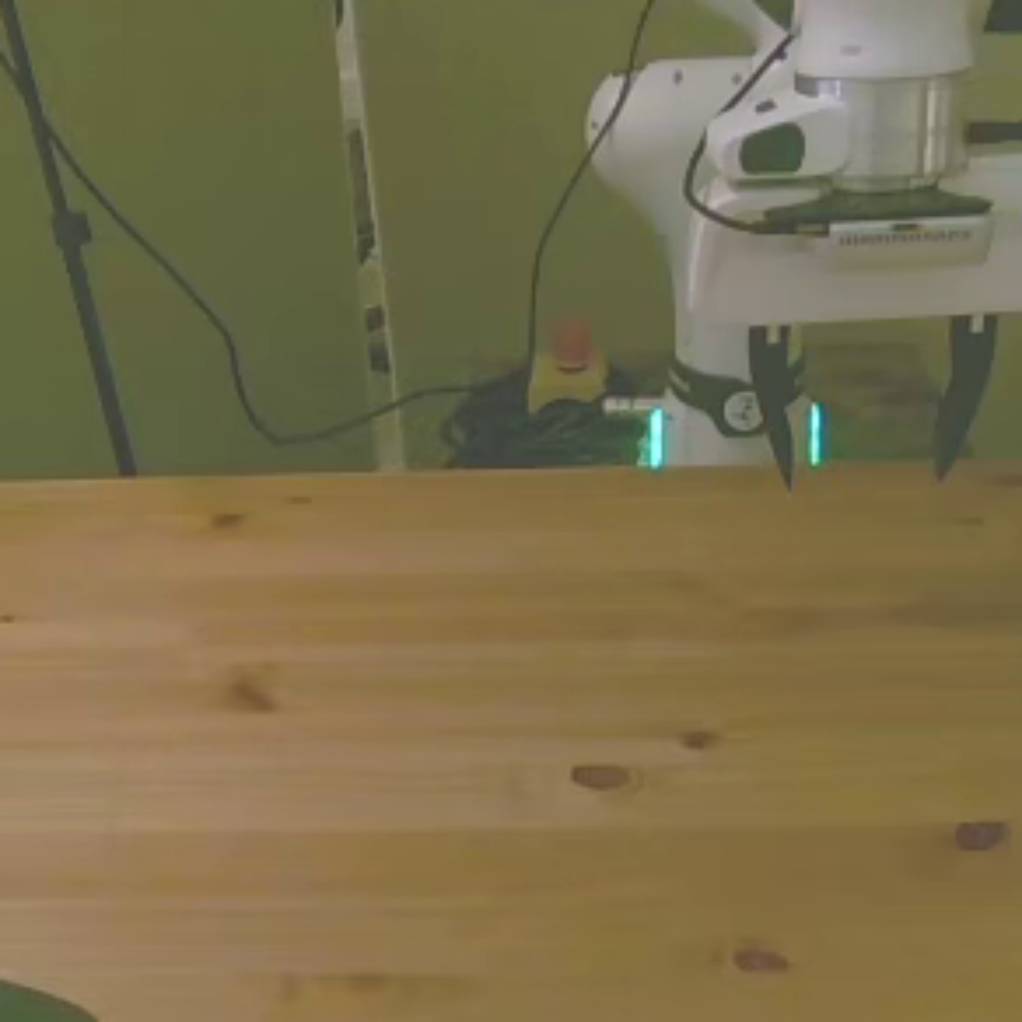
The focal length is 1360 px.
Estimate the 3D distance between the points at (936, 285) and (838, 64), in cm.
12.8
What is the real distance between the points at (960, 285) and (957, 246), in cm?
2.0
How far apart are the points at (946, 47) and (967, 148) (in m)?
0.058
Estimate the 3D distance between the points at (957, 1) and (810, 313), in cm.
16.2
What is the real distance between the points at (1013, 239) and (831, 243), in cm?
9.1
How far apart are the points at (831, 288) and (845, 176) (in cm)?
6.5
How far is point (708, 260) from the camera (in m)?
0.697
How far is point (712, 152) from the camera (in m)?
0.673
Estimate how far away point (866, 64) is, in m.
0.633
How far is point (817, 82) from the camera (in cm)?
65.6
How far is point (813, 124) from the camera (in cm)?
65.0
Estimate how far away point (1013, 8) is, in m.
0.705
